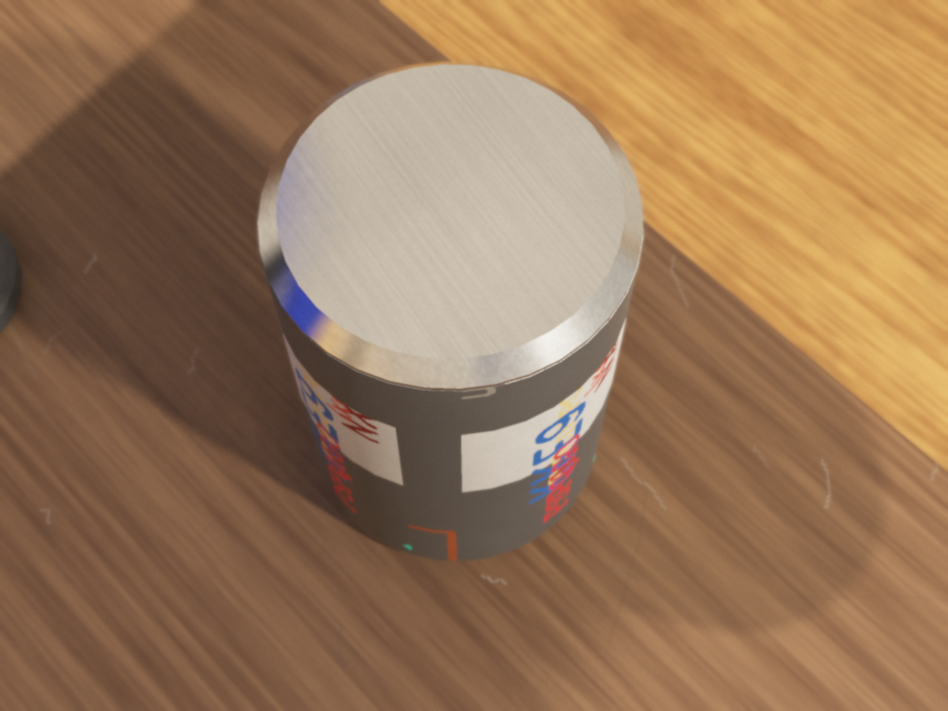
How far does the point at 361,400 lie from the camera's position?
24.6 cm

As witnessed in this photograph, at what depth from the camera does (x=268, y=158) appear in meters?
0.38

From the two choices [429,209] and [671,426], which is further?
[671,426]

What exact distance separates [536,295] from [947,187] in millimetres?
1198

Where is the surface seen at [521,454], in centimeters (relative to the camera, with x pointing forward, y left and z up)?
(26.7, -1.0, -2.0)

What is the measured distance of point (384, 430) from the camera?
0.836ft

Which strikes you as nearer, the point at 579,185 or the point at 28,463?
the point at 579,185

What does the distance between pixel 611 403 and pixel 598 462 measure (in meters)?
0.02

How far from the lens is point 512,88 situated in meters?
0.26

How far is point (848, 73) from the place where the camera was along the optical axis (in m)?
1.39

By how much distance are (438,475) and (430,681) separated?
0.07 m

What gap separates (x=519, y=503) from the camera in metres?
0.29

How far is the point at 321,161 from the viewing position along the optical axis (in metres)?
0.25

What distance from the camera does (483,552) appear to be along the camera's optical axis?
1.045 feet

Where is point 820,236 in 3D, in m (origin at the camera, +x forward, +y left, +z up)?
(1.298, -0.348, 0.119)

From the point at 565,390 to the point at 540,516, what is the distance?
0.227ft

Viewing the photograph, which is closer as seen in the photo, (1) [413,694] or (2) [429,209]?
(2) [429,209]
